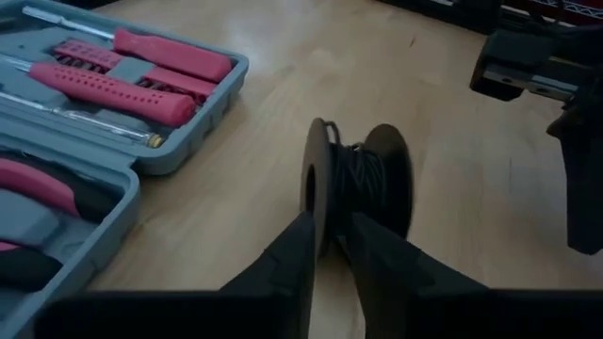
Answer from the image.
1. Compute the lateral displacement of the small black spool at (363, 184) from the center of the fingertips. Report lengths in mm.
Something like 14 mm right.
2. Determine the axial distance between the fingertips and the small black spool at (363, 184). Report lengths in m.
Approx. 0.018 m.
